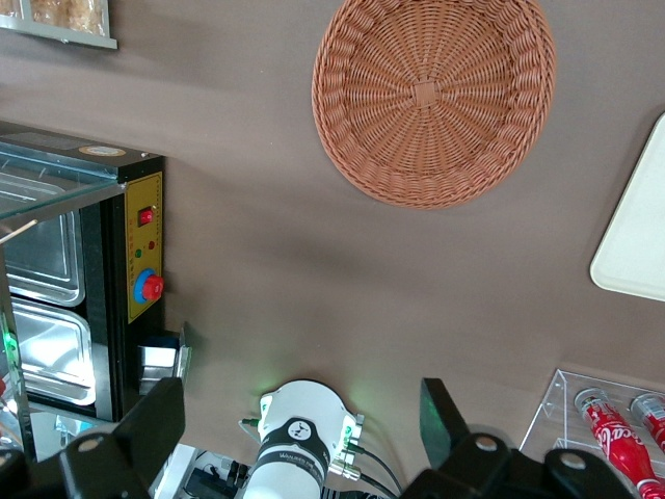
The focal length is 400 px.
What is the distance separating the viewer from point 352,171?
21.63 inches

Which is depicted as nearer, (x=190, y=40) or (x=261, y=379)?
(x=190, y=40)

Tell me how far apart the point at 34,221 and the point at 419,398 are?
0.633 meters

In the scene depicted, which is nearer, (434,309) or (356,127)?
(356,127)

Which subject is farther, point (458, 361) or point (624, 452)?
point (458, 361)

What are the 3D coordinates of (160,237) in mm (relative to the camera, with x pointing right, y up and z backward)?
(-295, 29, -678)

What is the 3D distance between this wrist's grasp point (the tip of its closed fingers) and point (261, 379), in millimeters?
653

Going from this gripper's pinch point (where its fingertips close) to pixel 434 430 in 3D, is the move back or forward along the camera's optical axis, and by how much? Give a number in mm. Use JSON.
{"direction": "back", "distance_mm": 39}

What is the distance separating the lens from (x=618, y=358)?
638mm

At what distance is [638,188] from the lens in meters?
0.540

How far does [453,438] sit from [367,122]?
0.504 meters

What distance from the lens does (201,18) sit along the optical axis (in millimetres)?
552

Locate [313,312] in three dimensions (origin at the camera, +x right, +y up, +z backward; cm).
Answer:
(-3.8, -9.9, -69.9)

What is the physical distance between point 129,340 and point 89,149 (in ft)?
0.999

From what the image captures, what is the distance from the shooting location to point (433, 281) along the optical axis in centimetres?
64.1

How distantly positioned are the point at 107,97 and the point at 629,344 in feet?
2.941

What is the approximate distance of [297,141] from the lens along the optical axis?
0.593 metres

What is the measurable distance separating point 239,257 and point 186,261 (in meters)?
0.100

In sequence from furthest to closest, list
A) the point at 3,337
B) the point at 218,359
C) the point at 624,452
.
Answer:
the point at 218,359, the point at 624,452, the point at 3,337

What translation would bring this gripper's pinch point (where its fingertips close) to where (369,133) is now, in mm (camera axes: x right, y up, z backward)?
(60, 222, -400)

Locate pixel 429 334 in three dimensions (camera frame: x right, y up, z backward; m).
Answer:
(0.158, -0.133, -0.677)

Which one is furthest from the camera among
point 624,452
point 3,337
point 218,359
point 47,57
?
point 218,359

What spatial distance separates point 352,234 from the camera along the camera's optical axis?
24.93 inches

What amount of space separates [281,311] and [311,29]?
1.444ft

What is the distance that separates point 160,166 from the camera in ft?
2.069

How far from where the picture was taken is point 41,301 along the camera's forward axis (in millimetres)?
649

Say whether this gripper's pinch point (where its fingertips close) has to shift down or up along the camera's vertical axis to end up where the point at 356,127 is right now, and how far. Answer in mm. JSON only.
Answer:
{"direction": "up", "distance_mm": 230}
